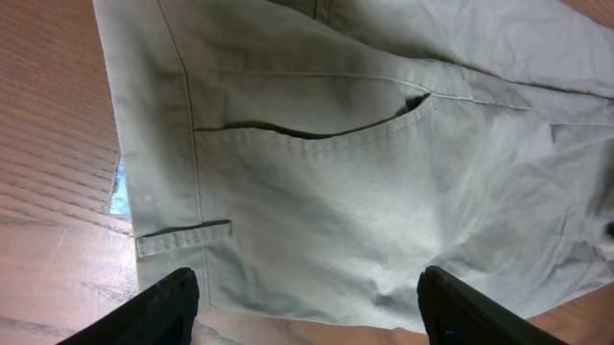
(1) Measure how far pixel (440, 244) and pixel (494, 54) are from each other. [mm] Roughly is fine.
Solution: 184mm
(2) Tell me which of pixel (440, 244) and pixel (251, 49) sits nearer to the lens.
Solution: Pixel (251, 49)
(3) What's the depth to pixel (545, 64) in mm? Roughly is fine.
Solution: 309mm
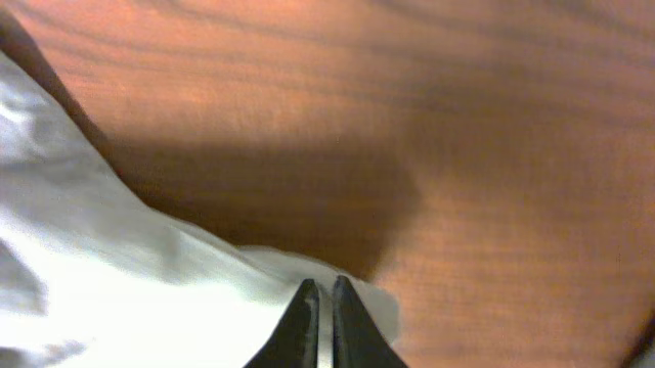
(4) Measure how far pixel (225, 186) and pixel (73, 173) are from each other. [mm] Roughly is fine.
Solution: 96mm
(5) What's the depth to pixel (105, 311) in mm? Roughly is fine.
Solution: 196mm
